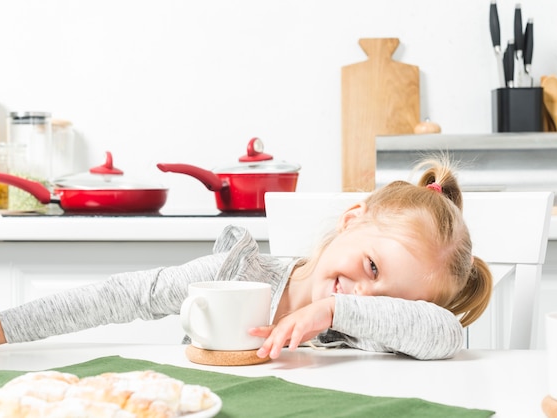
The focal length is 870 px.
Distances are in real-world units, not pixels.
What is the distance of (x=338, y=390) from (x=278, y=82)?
64.2 inches

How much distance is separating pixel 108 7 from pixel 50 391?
1878 mm

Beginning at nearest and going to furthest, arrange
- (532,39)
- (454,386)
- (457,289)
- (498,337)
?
(454,386) → (457,289) → (498,337) → (532,39)

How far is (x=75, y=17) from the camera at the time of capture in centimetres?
227

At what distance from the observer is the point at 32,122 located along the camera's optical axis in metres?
2.14

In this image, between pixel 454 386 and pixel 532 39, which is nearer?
pixel 454 386

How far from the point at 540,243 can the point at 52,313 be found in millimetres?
623

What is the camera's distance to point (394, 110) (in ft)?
7.10

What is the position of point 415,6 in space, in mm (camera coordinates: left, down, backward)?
(-351, -519, -2218)

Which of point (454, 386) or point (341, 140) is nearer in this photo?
point (454, 386)

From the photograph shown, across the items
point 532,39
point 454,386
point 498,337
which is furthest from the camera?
point 532,39

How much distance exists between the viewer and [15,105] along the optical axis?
228 cm

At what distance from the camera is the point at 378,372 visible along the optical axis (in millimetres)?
778

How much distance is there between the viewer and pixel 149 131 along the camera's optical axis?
226 centimetres

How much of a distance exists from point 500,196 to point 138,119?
131 centimetres

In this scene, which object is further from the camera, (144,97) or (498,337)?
(144,97)

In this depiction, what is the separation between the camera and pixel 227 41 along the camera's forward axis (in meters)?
2.25

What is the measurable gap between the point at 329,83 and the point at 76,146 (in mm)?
681

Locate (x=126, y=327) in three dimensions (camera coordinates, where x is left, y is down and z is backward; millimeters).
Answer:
(310, 242, -1766)

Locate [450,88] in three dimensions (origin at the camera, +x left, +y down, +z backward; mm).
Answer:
(-442, -310, -2226)

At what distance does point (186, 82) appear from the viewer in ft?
7.42

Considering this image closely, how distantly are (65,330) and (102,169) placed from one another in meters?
0.98

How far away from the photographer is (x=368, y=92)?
2.17 metres
